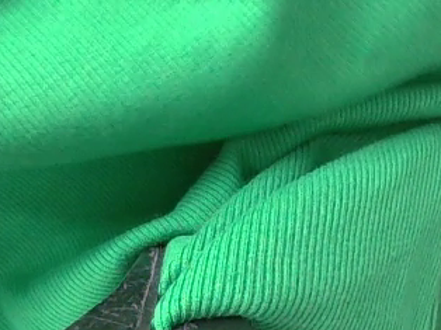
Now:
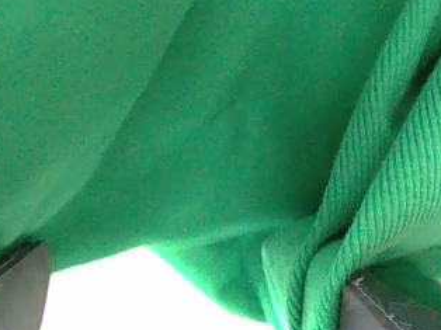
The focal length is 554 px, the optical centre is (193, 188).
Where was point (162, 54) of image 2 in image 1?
out of view
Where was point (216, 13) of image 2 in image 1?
out of view
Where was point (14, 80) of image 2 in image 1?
out of view
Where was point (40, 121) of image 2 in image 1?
out of view
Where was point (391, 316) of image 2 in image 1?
on the gripper
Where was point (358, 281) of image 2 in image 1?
on the gripper
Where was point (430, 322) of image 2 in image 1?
on the gripper
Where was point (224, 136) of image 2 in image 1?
out of view
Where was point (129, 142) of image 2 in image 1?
out of view
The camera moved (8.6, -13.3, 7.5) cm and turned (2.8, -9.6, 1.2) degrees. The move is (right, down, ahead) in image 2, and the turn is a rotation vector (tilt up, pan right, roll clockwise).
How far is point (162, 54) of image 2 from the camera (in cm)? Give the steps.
Match in image 1: out of view, so can't triangulate
Estimated depth ~ 12.9 cm
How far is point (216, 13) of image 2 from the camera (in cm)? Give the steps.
Match in image 1: out of view, so can't triangulate
Estimated depth ~ 12.8 cm
